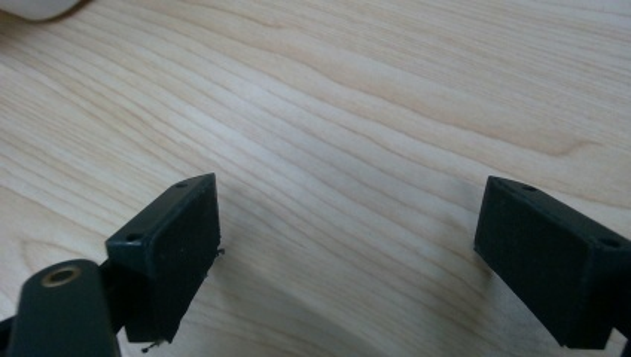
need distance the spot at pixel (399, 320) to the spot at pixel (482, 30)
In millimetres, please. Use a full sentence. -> As the crow flies, the spot at pixel (399, 320) to the spot at pixel (482, 30) is 133 millimetres.
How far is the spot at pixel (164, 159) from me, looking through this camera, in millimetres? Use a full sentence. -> Seen from the camera, the spot at pixel (164, 159) lies at a depth of 121 millimetres.
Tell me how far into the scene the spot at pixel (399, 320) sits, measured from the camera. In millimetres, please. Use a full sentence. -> The camera is separated from the spot at pixel (399, 320) by 94 millimetres.
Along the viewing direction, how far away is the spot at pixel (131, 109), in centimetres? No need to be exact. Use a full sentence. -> The range from the camera to the spot at pixel (131, 109) is 13 centimetres.
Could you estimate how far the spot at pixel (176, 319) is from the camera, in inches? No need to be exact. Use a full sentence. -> The camera is separated from the spot at pixel (176, 319) by 3 inches.
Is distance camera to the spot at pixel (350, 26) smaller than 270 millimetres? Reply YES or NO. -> YES
